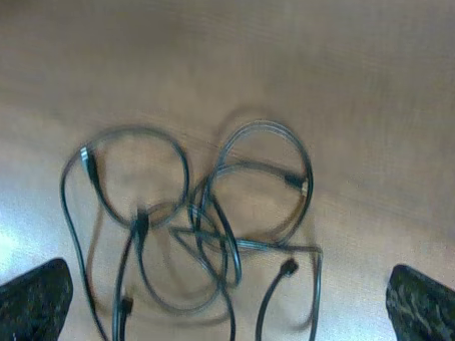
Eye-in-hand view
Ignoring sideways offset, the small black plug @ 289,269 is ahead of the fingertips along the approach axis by 0.210 metres.
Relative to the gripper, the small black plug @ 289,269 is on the right.
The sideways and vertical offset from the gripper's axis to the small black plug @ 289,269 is 0.063 metres right and 0.192 metres down.
